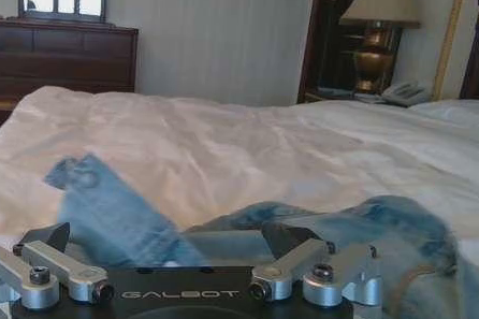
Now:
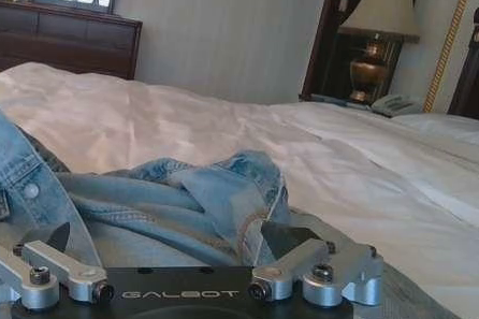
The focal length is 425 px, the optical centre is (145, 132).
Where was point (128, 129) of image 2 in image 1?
[187, 159]
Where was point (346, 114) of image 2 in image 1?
[374, 111]
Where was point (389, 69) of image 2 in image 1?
[392, 56]
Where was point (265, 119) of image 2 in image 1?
[295, 124]
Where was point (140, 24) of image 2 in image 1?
[136, 31]
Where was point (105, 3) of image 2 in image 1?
[96, 12]
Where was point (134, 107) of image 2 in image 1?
[175, 130]
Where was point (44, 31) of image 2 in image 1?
[40, 47]
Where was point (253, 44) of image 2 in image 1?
[248, 40]
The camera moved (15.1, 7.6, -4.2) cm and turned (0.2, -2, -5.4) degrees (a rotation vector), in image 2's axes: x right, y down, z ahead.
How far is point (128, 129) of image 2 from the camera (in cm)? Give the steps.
Match in image 1: (187, 159)
Lens distortion: small
With the camera's turn undone = (187, 159) rotated by (-0.2, 2, 5.4) degrees = (199, 165)
Parallax in x = 199 − 128 = 71 px
Pixels from centre = 199 − 145 = 54 px
Depth = (focal length × move right − pixels from centre × move ahead) / parallax = (425 × 15.1 − 54 × (-4.2)) / 71 = (6417.5 − (-226.8)) / 71 = 6644.3 / 71 = 93.6 cm
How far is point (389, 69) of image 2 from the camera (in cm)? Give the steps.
Match in image 1: (392, 56)
Lens distortion: small
With the camera's turn undone = (392, 56) rotated by (-0.2, 2, 5.4) degrees = (418, 81)
Parallax in x = 418 − 389 = 29 px
Pixels from centre = 418 − 145 = 273 px
Depth = (focal length × move right − pixels from centre × move ahead) / parallax = (425 × 15.1 − 273 × (-4.2)) / 29 = (6417.5 − (-1146.6)) / 29 = 7564.1 / 29 = 260.8 cm
